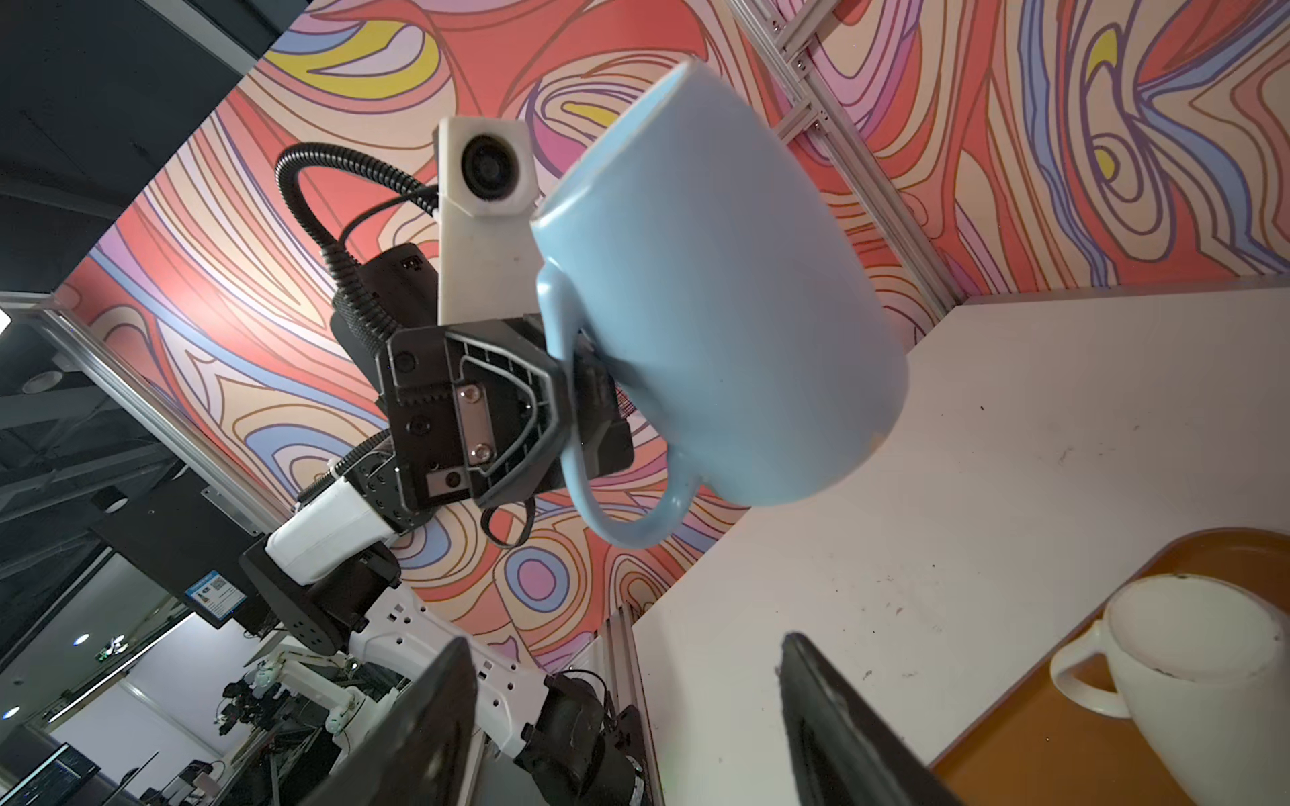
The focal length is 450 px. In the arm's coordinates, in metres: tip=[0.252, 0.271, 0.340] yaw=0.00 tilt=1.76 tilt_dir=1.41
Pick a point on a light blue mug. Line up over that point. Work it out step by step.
Light blue mug: at (705, 273)
Spot straight below the gripper: below the image
Offset right in the image ≈ 0.064 m
Offset up in the image ≈ 0.028 m
Image right, in the arm's axes = (cos(yaw), sin(yaw)) = (cos(0.00), sin(0.00)) = (1.000, 0.000)
Image up, in the arm's axes = (-sin(yaw), cos(yaw)) = (0.000, 1.000)
Move = offset right × image right + offset up × image up = 0.064 × (1.000, 0.000) + 0.028 × (0.000, 1.000) = (0.064, 0.028) m
New position = tip + move = (0.252, 0.271) + (0.064, 0.028) = (0.316, 0.299) m
Distance to move = √(0.064² + 0.028²) = 0.070 m
Already lined up (within 0.02 m)? 0.070 ≥ 0.02, so no
